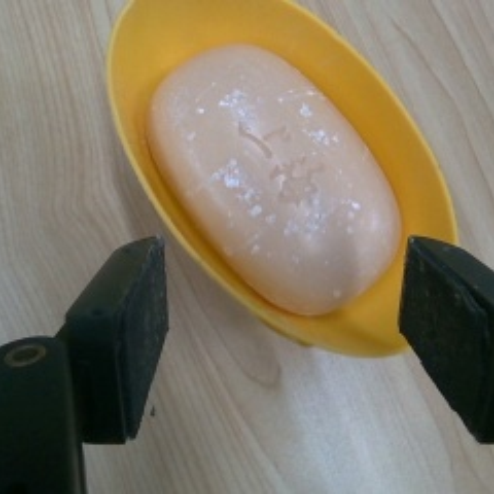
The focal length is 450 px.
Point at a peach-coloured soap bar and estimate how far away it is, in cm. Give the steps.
Position in the image: (268, 165)
Edge pixels: (185, 64), (365, 289)
Size in pixels = sqrt((365 - 185)^2 + (289 - 64)^2) = 288 px
Physical size: about 9.5 cm
Depth = focal length * physical size / size in pixels = 450 * 9.5 / 288 = 14.8 cm
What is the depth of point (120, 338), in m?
0.071
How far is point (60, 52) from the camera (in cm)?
18.3
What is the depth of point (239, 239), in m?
0.136
